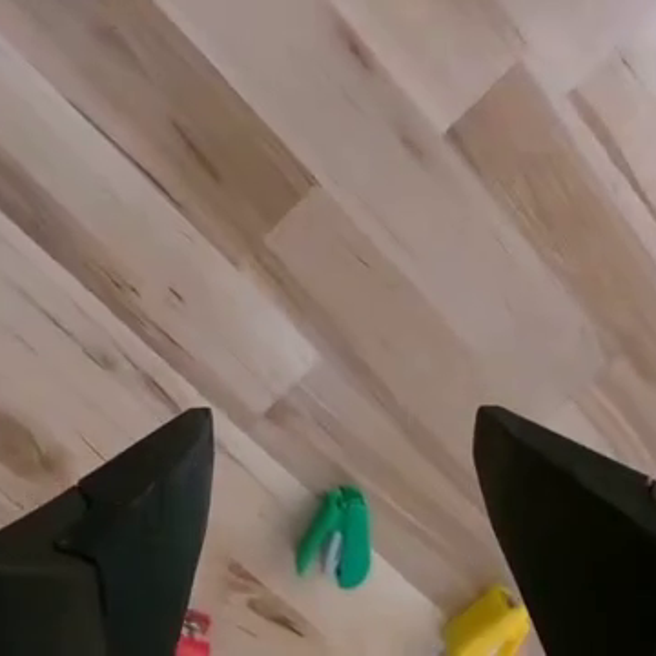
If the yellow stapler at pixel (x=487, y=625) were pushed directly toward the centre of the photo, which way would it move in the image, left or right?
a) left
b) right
a
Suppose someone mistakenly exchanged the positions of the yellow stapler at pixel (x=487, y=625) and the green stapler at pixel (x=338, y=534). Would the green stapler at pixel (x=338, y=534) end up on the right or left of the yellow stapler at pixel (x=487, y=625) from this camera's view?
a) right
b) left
a
